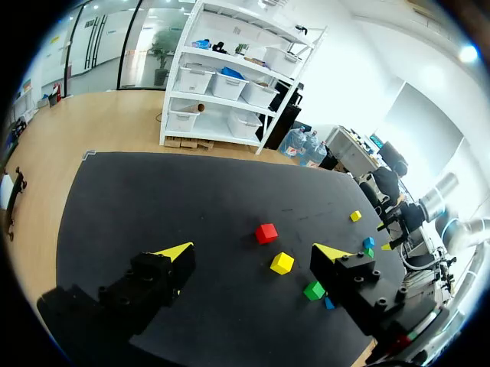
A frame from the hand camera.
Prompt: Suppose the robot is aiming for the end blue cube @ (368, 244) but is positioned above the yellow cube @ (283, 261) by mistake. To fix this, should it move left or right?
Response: right

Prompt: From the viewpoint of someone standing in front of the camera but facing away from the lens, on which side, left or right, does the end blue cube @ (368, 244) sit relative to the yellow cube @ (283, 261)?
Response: right

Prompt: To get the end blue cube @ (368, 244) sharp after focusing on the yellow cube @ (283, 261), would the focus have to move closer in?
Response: no

